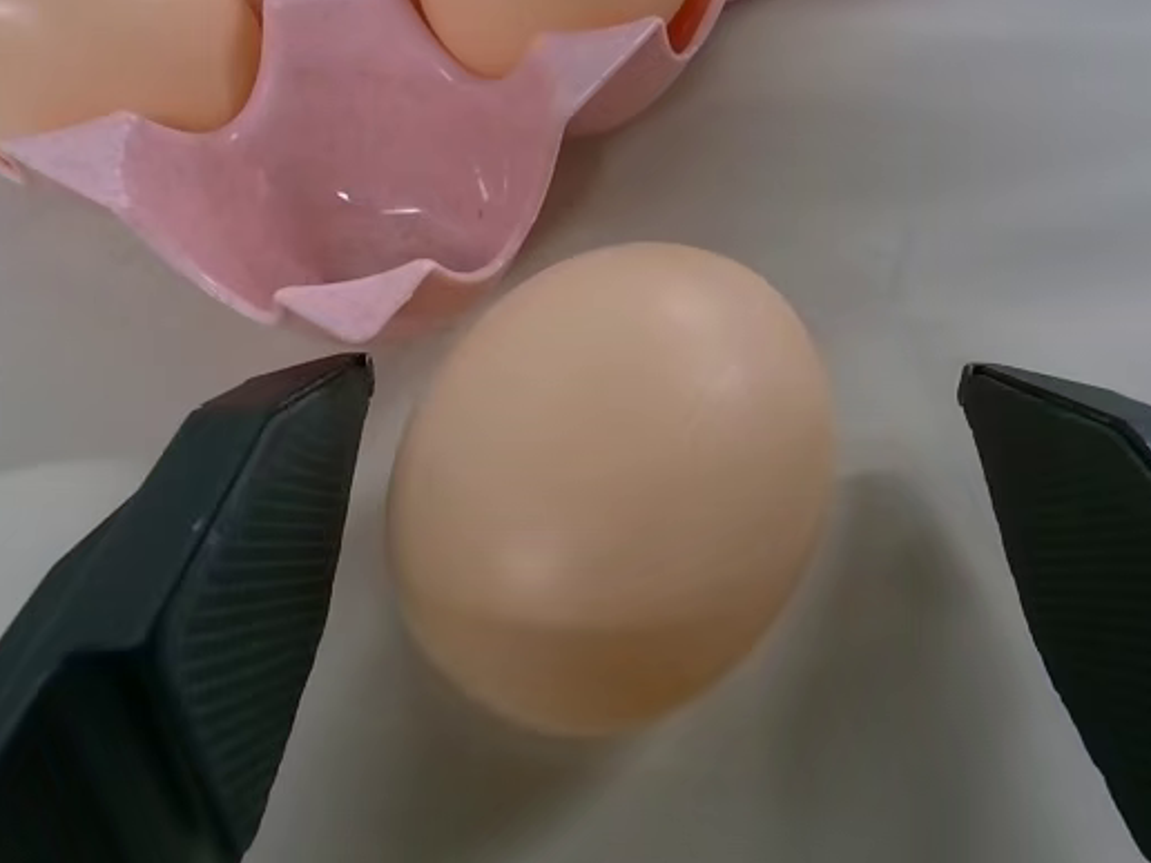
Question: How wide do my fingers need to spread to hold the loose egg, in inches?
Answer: About 1.6 in.

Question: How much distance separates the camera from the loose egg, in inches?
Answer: About 2.9 in.

